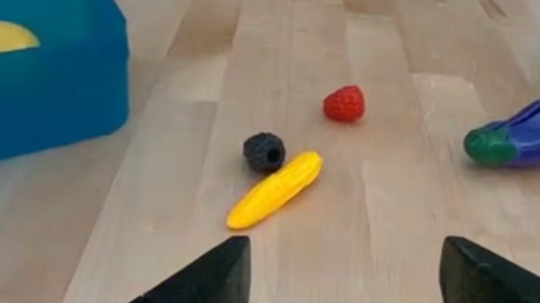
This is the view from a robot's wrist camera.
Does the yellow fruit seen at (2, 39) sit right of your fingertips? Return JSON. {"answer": false}
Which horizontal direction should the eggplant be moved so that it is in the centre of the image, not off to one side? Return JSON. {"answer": "left"}
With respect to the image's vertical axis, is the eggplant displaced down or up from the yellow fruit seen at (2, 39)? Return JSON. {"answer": "down"}
